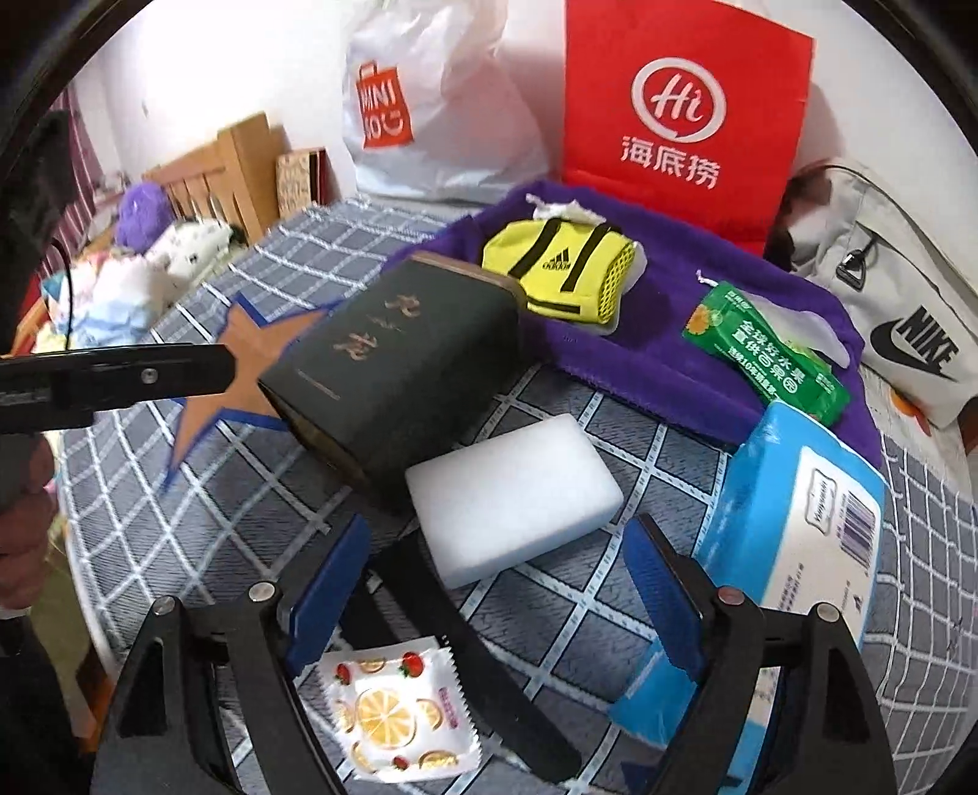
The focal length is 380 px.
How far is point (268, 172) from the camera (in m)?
0.61
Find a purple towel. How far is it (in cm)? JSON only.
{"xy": [647, 366], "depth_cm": 18.5}
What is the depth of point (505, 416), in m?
0.21
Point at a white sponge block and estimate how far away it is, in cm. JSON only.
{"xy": [504, 501], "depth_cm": 14.5}
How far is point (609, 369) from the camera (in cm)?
19.5
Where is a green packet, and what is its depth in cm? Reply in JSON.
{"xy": [725, 324], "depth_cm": 21.8}
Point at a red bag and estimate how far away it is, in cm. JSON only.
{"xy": [680, 142], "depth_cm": 24.3}
